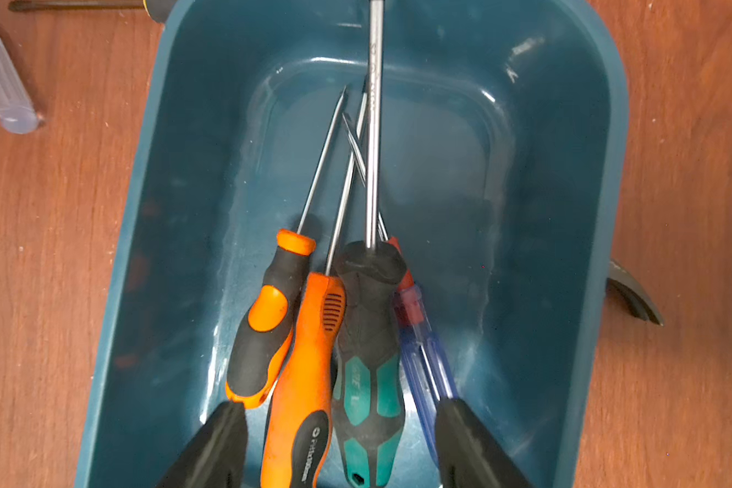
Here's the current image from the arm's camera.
**Quick one: left or right to line the gripper up with the black-and-orange screwdriver seen at (264,334)?**
left

**The direction from the black-and-orange screwdriver seen at (264,334) to the shallow teal-blue plastic storage box seen at (506,104) in the image: down or up?**
up

**Toward the shallow teal-blue plastic storage box seen at (506,104): must the black-and-orange screwdriver seen at (264,334) shift left or right in the frame?**
right

**So if the arm pushes the gripper 0.26 m forward, do the fingertips end up past the shallow teal-blue plastic storage box seen at (506,104) or not? (yes/no)**
Yes.

